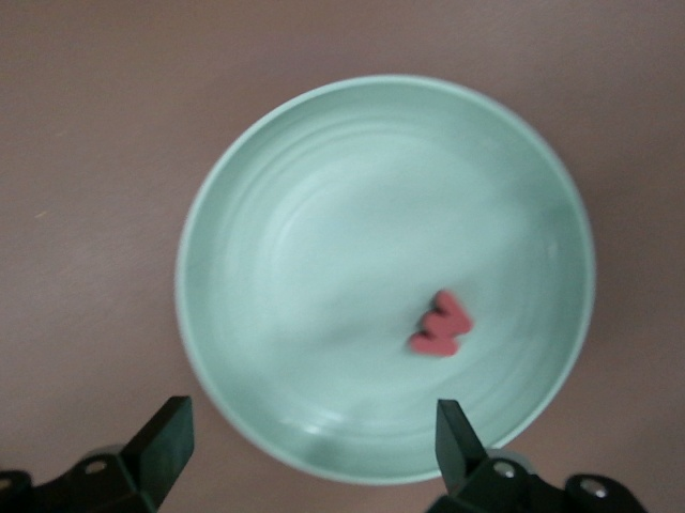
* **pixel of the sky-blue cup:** sky-blue cup not found
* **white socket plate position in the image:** not found
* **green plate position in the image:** (321, 247)
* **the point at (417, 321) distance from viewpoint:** 221 millimetres
